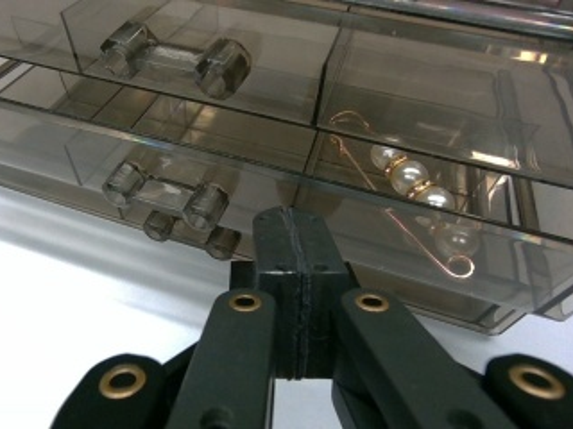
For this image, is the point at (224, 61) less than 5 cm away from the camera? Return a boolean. False
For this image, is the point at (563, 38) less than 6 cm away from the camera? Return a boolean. False
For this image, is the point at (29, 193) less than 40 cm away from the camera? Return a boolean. True
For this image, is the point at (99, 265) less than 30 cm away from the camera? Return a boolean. True
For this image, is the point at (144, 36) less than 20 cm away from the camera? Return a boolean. True
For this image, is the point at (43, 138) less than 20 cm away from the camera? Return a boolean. True
